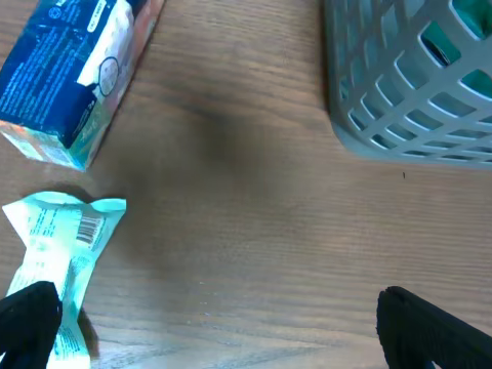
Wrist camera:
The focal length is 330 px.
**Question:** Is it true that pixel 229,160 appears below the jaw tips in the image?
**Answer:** no

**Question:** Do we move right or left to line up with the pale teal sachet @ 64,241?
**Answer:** left

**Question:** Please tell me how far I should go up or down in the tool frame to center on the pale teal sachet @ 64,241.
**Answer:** down by 5.3 cm

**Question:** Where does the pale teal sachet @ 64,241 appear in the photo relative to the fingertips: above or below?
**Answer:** above

